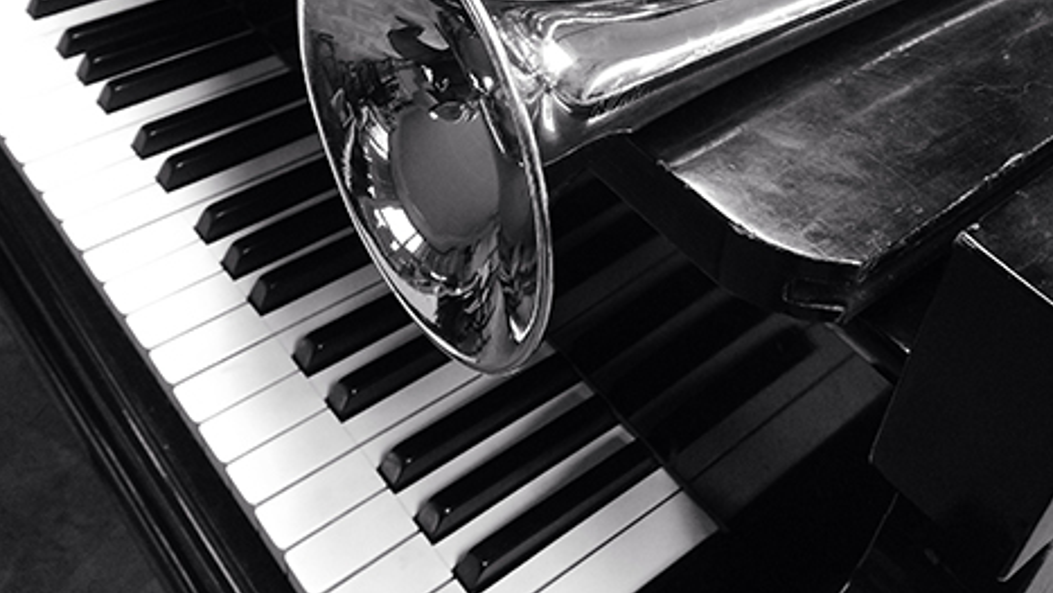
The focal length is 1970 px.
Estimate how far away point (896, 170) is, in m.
0.459
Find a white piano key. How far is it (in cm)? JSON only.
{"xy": [95, 120], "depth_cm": 66.7}
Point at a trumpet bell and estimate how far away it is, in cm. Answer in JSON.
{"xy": [425, 129], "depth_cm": 51.3}
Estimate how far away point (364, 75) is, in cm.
52.7
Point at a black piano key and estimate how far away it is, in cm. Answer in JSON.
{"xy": [470, 418], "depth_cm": 58.5}
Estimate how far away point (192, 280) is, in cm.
61.7
